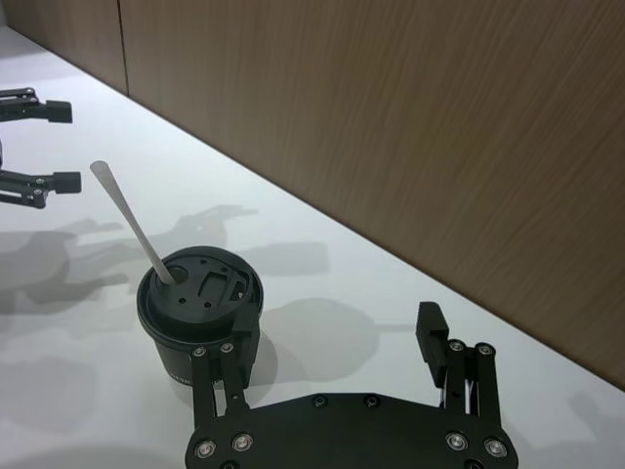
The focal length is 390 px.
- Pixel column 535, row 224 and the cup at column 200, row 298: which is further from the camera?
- Pixel column 535, row 224 is further away.
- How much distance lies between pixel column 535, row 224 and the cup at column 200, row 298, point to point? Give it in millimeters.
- Looks like 329 millimeters.
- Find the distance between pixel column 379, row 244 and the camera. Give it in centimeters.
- Around 51.7 centimeters.
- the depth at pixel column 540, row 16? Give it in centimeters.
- About 30.2 centimeters.
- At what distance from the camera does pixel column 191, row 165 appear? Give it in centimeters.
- Estimated at 56.7 centimeters.
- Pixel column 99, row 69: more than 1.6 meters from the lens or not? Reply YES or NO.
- NO
